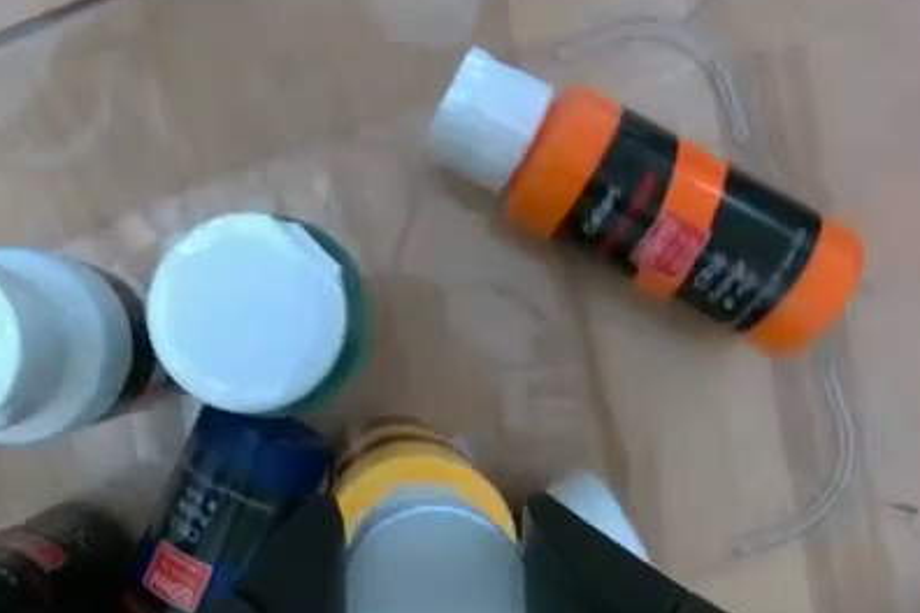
Set the gripper width for the orange bottle @ (651, 186): how wide is it? Say it as you would aloud.
Answer:
Three centimetres
